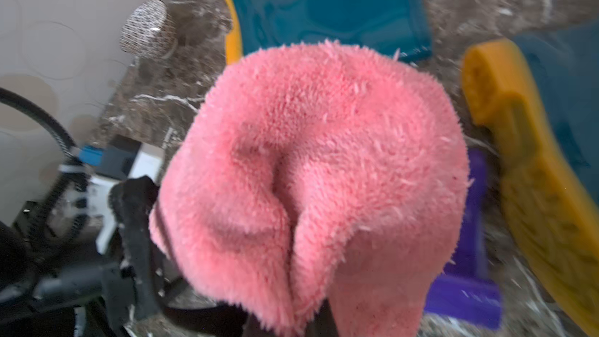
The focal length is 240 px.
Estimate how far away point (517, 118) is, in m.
0.21
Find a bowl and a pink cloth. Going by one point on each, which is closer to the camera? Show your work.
Bowl: pixel (148, 27), depth ≈ 47.4 cm
Pink cloth: pixel (320, 170), depth ≈ 7.5 cm
Compare the depths: 7.5 < 47.4
Answer: pink cloth
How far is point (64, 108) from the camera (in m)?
0.52
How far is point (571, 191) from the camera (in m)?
0.16
